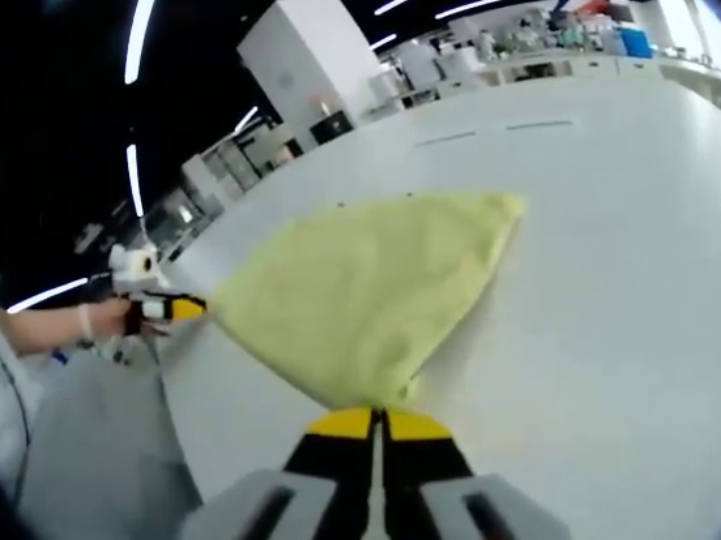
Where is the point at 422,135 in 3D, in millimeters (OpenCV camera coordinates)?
(130, -293, 529)

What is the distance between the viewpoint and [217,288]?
0.44 m

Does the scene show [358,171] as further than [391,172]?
Yes

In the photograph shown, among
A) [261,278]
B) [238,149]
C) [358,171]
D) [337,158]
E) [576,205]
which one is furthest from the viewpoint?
[238,149]

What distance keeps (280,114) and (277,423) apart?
356.5 centimetres

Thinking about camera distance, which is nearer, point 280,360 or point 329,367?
point 329,367

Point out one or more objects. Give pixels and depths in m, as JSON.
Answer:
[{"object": "garment", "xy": [361, 290], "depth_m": 0.203}, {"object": "white pillar", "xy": [315, 68], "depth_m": 2.260}]

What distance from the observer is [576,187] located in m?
0.18

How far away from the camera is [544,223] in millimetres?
169

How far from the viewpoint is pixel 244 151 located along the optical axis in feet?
18.61

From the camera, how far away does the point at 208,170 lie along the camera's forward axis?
17.105 ft

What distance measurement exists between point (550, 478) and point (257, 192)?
4.715 feet

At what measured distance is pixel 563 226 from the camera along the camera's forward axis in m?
0.16

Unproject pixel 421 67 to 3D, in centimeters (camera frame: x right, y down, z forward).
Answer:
(50.4, -180.0, 188.6)

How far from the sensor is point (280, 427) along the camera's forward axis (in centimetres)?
15.4

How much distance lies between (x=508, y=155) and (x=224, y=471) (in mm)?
422

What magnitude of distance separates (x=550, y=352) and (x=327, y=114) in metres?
2.97

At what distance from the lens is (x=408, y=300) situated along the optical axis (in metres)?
0.17
